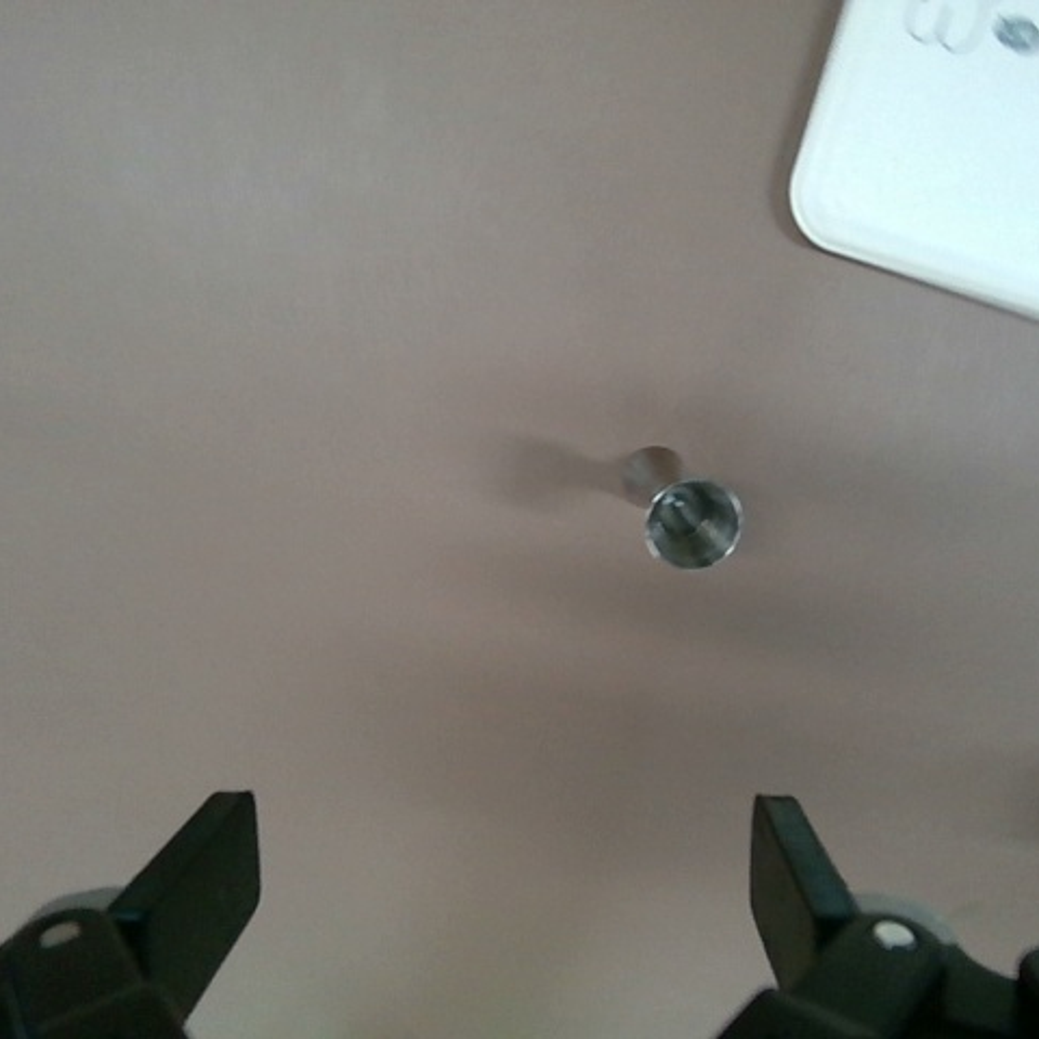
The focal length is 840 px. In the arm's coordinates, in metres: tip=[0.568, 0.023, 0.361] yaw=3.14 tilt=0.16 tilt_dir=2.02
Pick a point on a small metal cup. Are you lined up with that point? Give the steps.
Small metal cup: pixel (691, 514)
Spot straight below the gripper: (496, 493)
Gap right in the image ≈ 0.097 m
Gap up in the image ≈ 0.007 m, ignoring height (the point only appears below the landing spot because of the viewpoint)
Image right, in the arm's axes = (cos(yaw), sin(yaw)) = (cos(3.14), sin(3.14)) = (-1.000, 0.002)
Image up, in the arm's axes = (-sin(yaw), cos(yaw)) = (-0.002, -1.000)
Move = gap right × image right + gap up × image up = 0.097 × (-1.000, 0.002) + 0.007 × (-0.002, -1.000) = (-0.097, -0.007) m
Target = tip + move = (0.568, 0.023) + (-0.097, -0.007) = (0.471, 0.016) m
Length of the move = √((-0.097)² + (-0.007)²) = 0.097 m
Lined up (within 0.02 m)? 0.097 ≥ 0.02, so no
